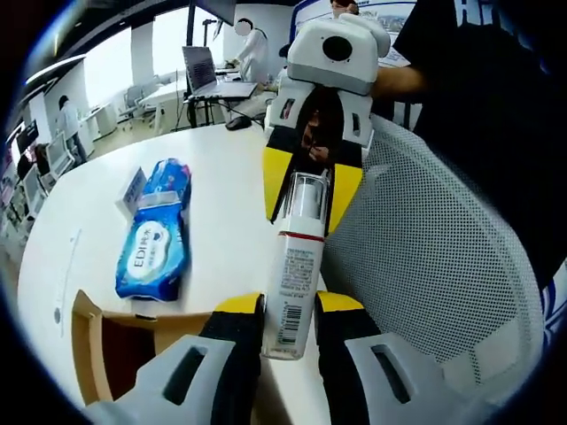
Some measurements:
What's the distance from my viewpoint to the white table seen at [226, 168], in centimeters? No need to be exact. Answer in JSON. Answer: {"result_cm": 43}
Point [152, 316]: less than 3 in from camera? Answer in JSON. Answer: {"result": false}
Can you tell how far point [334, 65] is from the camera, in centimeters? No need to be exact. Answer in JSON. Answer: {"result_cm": 11}
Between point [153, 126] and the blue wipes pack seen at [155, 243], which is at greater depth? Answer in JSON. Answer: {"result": "point [153, 126]"}
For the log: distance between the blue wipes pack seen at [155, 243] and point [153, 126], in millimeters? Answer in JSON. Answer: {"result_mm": 3612}
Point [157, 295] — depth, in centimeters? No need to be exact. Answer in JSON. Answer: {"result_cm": 18}
